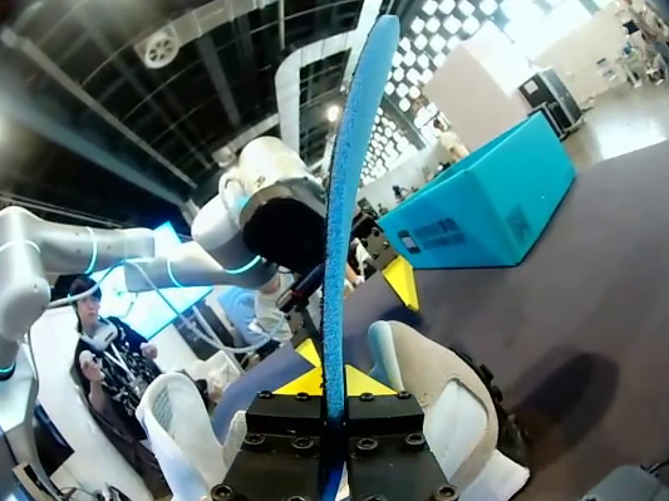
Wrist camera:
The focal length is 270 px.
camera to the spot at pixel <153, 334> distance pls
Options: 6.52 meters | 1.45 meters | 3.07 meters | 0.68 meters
1.45 meters
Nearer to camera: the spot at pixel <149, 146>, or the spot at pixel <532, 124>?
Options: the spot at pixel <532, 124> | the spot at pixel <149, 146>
the spot at pixel <532, 124>
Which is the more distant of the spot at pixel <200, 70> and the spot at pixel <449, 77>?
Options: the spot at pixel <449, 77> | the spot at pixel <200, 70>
the spot at pixel <449, 77>
